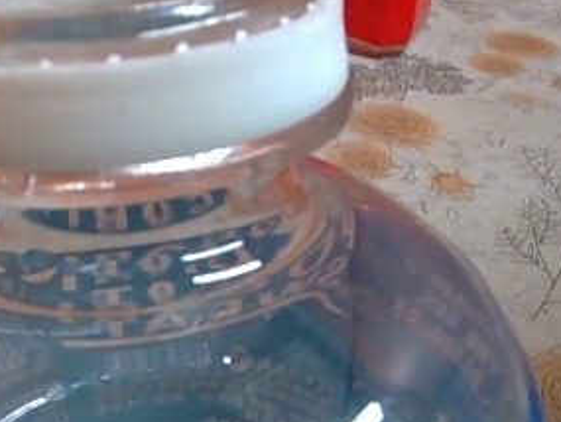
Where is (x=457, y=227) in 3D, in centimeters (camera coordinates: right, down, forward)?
(6.5, 0.7, 30.3)

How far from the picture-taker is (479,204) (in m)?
0.32

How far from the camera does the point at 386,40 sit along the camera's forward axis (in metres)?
0.43

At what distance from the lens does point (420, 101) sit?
396 millimetres

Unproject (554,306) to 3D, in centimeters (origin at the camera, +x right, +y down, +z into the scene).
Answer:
(8.9, 3.2, 27.1)

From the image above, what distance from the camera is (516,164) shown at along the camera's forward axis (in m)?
0.35

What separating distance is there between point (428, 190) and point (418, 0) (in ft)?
0.48

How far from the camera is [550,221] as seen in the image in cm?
31.5

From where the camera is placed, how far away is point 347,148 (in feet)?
1.14

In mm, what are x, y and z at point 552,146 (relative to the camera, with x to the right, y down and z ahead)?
(119, -28, 369)

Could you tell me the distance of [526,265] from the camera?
28.9 centimetres

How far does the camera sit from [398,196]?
1.043ft

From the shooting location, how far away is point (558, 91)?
422 mm
